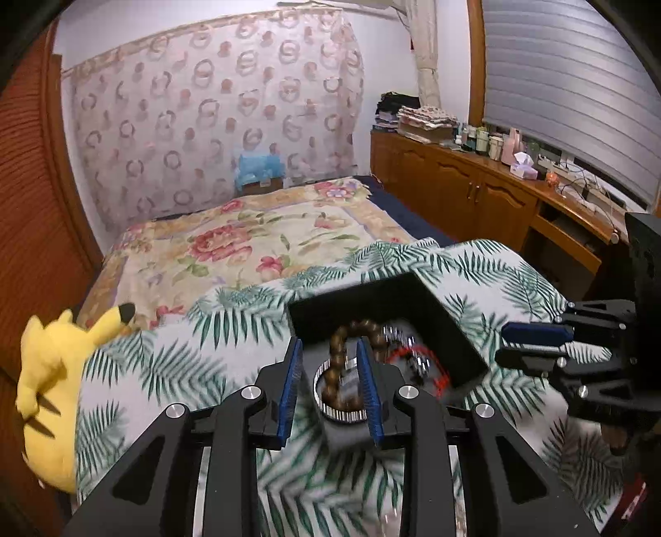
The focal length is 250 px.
Quick one: depth of the black open box at (417, 298)?
Answer: roughly 236 mm
Is it more than 2000 mm from the camera to the floral bedspread at (256, 240)? (yes/no)
Answer: no
How far is the surface at (448, 291) from where the picture was taken?
Answer: roughly 297 mm
Going by depth from the camera, is the surface at (147, 198) the nearer one relative to the surface at (402, 412)? (yes/no)
Answer: no
